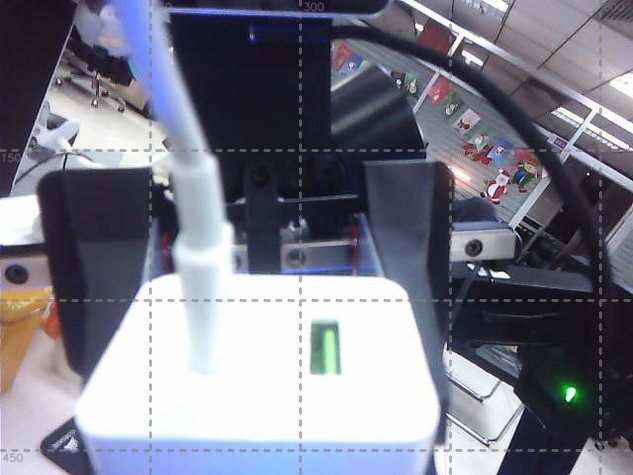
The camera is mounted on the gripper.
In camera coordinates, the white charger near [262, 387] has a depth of 2.3 in.
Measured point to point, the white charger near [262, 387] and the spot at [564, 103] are 245.1 in apart.
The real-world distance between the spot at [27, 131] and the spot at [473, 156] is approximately 143.0 in.
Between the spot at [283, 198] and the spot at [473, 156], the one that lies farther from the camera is the spot at [473, 156].
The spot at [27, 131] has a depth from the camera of 16.2 in.
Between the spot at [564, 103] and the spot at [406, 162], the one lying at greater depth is the spot at [564, 103].
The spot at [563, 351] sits 12.3 in from the camera.
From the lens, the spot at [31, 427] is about 18.6 in away.
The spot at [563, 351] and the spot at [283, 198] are 10.0 in apart.
